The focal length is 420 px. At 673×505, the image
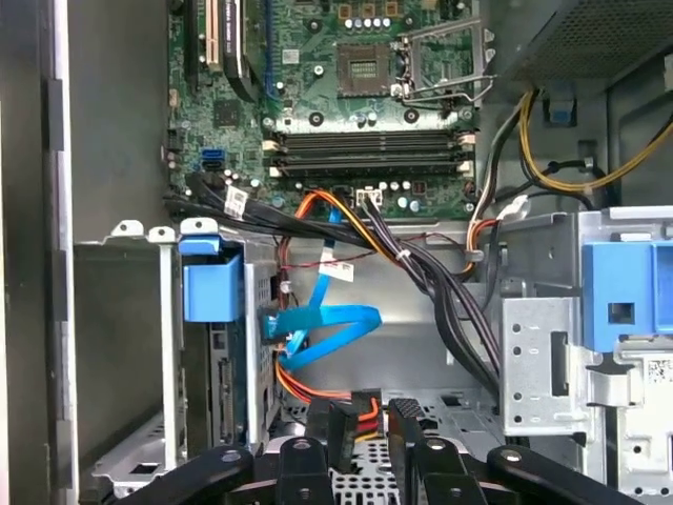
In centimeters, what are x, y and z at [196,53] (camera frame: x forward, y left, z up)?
(32.9, 11.0, 16.2)

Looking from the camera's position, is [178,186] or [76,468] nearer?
[76,468]

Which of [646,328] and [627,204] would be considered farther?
[627,204]

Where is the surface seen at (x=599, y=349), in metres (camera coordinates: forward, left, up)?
(0.171, -0.110, -0.038)

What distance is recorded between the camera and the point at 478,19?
304 millimetres

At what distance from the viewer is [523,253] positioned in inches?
9.32

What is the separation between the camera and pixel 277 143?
317 mm

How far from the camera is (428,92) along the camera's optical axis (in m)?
0.32

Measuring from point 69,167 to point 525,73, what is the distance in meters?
0.28

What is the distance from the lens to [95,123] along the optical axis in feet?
0.73

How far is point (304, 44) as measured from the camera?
1.087ft

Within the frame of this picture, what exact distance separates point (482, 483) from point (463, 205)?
247 millimetres

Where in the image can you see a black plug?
(364, 405)

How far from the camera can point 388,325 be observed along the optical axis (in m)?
0.35

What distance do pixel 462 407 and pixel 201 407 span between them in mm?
213

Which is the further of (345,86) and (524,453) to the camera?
(345,86)

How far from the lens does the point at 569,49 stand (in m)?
0.25

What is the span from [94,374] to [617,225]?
0.887 feet
